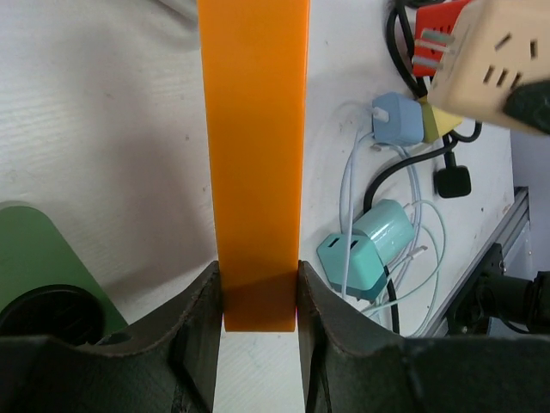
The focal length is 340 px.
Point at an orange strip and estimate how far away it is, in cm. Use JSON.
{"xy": [253, 39], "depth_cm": 9.6}
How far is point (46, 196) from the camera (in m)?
0.15
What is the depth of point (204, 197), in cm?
19.9
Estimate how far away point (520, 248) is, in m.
0.66
